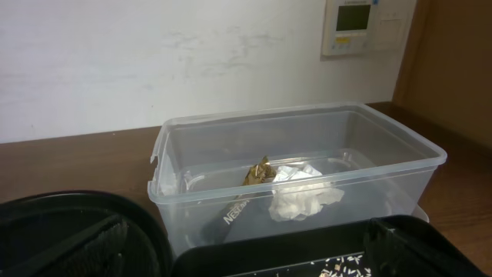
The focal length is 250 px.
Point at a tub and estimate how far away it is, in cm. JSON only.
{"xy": [185, 177], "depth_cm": 40.6}
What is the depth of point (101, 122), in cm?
58.3
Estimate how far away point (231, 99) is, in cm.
62.4
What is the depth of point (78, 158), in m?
0.49
